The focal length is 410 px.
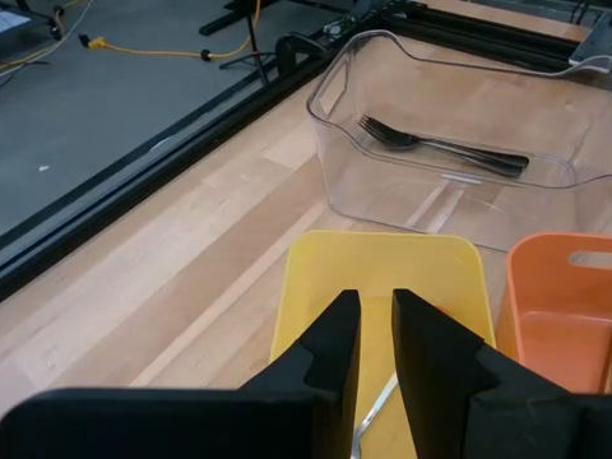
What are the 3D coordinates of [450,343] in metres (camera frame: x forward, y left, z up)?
(0.072, -0.026, -0.021)

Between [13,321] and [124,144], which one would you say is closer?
[13,321]

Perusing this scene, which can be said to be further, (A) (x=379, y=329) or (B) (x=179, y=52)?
(B) (x=179, y=52)

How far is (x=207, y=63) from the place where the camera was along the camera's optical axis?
2.480 metres

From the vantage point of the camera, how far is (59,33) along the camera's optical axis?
284.7 centimetres

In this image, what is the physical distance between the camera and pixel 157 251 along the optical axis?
38.0 centimetres

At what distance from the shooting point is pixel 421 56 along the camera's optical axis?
0.586 metres

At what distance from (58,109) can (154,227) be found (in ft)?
7.417

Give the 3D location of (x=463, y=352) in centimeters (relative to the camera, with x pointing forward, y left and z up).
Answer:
(6.8, -2.7, -2.1)

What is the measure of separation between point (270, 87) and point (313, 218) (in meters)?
0.227

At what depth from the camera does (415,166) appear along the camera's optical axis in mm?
427

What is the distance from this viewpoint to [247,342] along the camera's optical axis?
312 millimetres

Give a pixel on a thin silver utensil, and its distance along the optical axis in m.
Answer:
[375, 409], 0.269 m

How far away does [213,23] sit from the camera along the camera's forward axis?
2.825 meters

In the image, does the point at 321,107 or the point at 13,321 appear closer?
the point at 13,321

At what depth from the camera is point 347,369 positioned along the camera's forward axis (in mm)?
64

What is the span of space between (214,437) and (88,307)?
35.5cm

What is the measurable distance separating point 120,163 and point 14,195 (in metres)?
0.432
